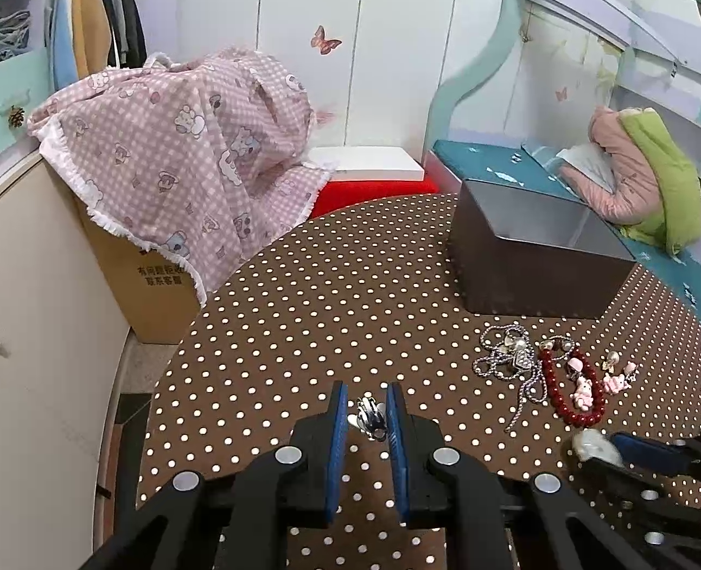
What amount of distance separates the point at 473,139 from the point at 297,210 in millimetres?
970

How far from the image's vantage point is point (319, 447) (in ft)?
0.252

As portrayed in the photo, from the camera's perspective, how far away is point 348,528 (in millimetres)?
126

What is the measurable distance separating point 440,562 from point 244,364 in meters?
0.158

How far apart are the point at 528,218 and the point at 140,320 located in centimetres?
111.8

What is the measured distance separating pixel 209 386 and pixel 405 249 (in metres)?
0.196

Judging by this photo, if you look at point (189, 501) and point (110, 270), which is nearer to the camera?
point (189, 501)

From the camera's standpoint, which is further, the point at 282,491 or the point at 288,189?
the point at 288,189

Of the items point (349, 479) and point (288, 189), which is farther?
point (288, 189)

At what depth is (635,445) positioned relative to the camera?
0.125m

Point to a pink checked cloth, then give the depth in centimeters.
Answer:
[176,159], 62.1 centimeters

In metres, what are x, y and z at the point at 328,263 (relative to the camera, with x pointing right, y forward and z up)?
(-0.018, 0.274, 0.018)

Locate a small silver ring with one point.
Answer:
[371,419]

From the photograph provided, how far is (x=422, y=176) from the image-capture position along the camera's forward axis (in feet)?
4.124

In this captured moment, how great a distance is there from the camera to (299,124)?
1048mm

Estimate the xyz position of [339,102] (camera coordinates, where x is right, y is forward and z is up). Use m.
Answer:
(-0.055, 1.289, 0.791)

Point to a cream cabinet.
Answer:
[13,366]

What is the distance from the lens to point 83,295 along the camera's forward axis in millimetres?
715

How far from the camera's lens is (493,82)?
1.263 metres

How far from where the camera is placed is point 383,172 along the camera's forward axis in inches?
48.52

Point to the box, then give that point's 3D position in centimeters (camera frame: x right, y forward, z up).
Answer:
[534,262], at (12.5, 20.3, 1.7)
